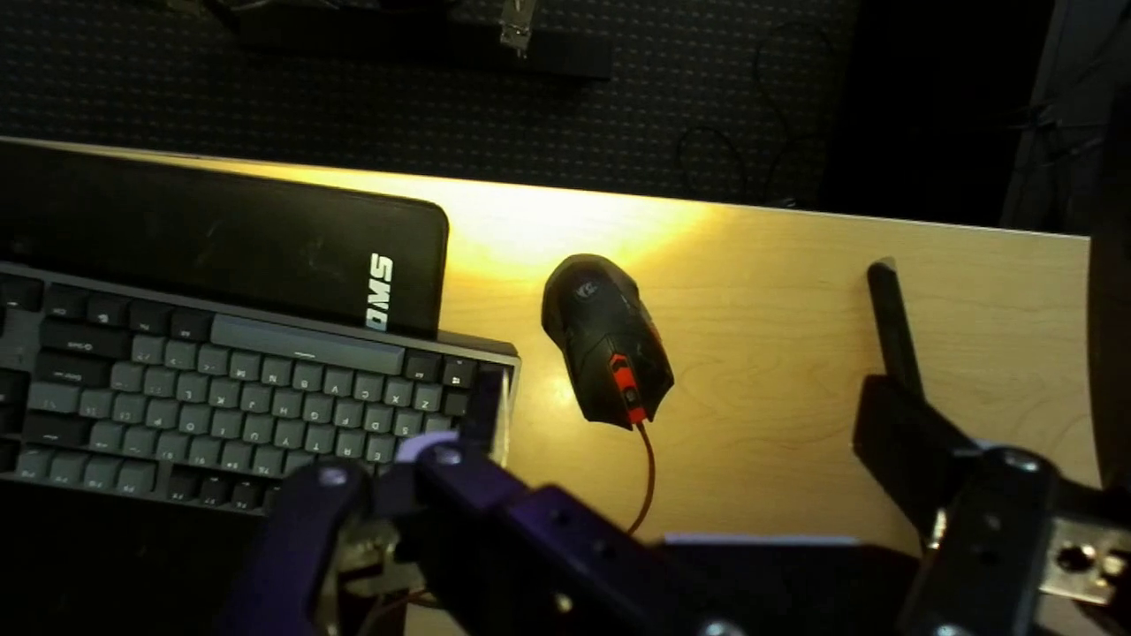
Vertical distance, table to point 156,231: 0.0cm
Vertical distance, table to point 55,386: 3.8cm
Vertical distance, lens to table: 44.2cm
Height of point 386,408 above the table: 2.8cm
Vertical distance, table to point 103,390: 3.7cm
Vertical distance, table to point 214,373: 3.7cm
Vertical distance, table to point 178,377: 3.5cm
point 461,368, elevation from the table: 2.7cm
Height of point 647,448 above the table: 0.0cm
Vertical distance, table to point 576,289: 2.8cm
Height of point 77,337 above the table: 3.7cm
